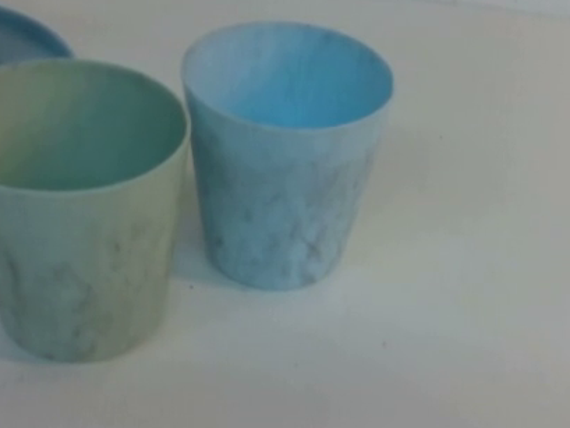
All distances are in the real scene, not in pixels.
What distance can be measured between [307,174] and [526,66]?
0.894 ft

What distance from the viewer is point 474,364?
33.0 centimetres

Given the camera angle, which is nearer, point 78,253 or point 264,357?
point 78,253

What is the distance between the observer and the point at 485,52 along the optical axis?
0.532 m

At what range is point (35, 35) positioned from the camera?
48.2cm

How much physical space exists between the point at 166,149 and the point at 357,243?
0.382ft

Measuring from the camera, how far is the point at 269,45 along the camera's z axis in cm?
34.3

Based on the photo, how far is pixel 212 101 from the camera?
33.2cm

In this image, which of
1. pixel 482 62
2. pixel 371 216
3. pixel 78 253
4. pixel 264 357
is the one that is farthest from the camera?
pixel 482 62

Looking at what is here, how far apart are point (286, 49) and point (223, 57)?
2.7 centimetres

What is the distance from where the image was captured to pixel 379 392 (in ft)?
1.036

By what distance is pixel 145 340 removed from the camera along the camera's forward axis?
1.067 ft

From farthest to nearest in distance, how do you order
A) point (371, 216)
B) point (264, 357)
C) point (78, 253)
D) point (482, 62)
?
point (482, 62), point (371, 216), point (264, 357), point (78, 253)

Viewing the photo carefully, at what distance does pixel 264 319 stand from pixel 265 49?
4.27 inches

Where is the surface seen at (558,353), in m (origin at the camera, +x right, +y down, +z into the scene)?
(0.111, 0.057, 0.339)

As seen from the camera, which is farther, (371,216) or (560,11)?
(560,11)

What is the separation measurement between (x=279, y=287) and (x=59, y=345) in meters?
0.092

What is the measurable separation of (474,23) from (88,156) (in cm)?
32.6

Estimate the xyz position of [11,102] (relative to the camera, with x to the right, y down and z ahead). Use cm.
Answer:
(-9.4, -3.8, 30.1)

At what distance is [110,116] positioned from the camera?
0.313 m

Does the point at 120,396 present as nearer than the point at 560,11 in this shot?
Yes

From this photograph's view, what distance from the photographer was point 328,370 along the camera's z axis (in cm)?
32.2

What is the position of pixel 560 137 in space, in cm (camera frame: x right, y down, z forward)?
(15.3, -4.2, 46.6)
